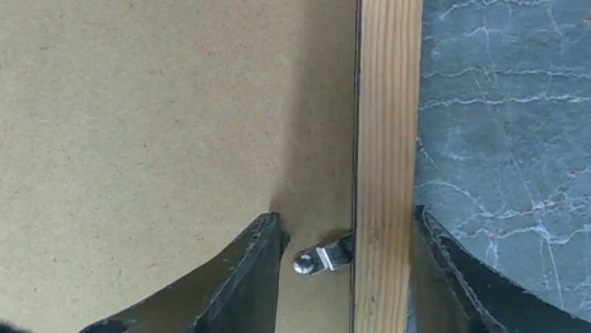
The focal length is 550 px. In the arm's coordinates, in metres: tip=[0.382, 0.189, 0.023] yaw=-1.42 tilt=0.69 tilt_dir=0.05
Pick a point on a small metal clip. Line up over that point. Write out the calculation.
Small metal clip: at (320, 260)
Going straight down, the gripper lands at: (341, 211)
Error right in the image ≈ -0.006 m
Error up in the image ≈ -0.014 m
Image right, in the arm's axes = (cos(yaw), sin(yaw)) = (cos(-1.42), sin(-1.42)) = (0.150, -0.989)
Image up, in the arm's axes = (-sin(yaw), cos(yaw)) = (0.989, 0.150)
Move = error right · image right + error up · image up = -0.006 · (0.150, -0.989) + (-0.014) · (0.989, 0.150) = (-0.015, 0.004) m
New position = tip + move = (0.382, 0.189) + (-0.015, 0.004) = (0.367, 0.193) m
Distance to move = √((-0.015)² + 0.004²) = 0.016 m
Lined up before moving (within 0.02 m)? 0.016 < 0.02, so yes
